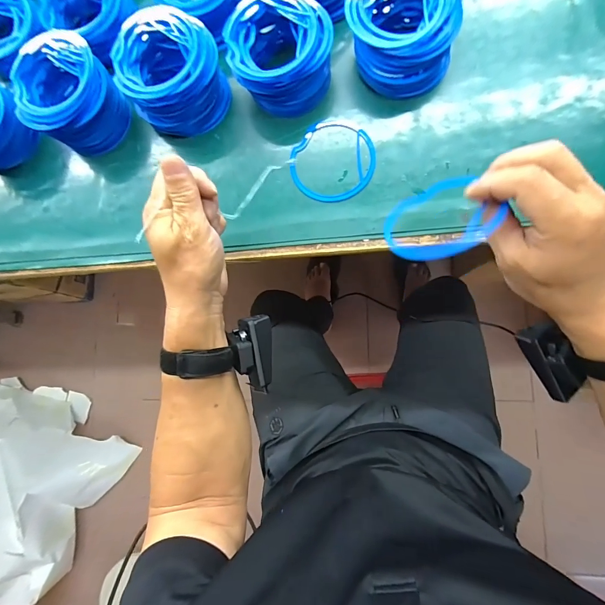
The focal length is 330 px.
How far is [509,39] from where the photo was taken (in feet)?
1.20

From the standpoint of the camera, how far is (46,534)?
3.309ft

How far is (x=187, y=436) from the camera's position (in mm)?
296

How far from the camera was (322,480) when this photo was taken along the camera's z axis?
38.9 centimetres

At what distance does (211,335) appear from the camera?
1.010ft

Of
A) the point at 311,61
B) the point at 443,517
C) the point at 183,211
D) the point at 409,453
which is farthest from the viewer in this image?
the point at 409,453

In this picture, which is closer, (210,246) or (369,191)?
(210,246)

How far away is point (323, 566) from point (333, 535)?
31 millimetres

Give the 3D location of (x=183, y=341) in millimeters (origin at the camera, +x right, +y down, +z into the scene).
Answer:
(-105, 36, 293)

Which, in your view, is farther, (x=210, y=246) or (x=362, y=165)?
(x=362, y=165)

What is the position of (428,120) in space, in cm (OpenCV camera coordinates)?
(13.8, -19.7, 36.9)

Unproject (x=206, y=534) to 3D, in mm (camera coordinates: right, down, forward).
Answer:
(-81, 197, 273)

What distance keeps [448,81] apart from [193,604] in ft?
1.71

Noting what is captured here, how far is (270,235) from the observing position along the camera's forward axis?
1.241ft

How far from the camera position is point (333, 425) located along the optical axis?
1.638 feet

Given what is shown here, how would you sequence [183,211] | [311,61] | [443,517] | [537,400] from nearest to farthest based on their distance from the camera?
1. [183,211]
2. [443,517]
3. [311,61]
4. [537,400]

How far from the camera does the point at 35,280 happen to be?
103.5 cm

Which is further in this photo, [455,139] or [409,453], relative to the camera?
[409,453]

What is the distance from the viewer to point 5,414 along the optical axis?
1157 mm

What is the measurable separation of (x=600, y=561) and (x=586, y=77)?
111.3cm

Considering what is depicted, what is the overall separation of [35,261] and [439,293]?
67.6 centimetres

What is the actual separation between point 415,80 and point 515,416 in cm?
108.1

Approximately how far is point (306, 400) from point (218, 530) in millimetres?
265
